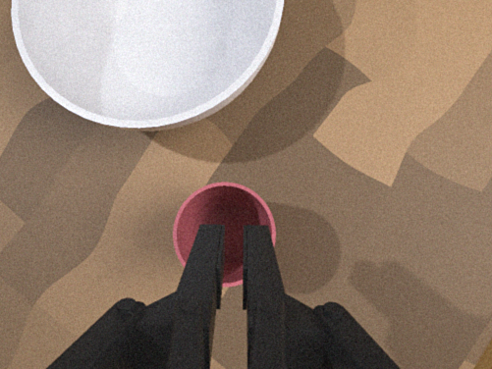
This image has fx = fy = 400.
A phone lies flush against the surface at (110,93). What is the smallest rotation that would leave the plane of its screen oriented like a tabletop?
~48°

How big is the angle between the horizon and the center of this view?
~84°

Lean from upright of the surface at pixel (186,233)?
~4°

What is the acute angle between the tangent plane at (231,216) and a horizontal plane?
~0°

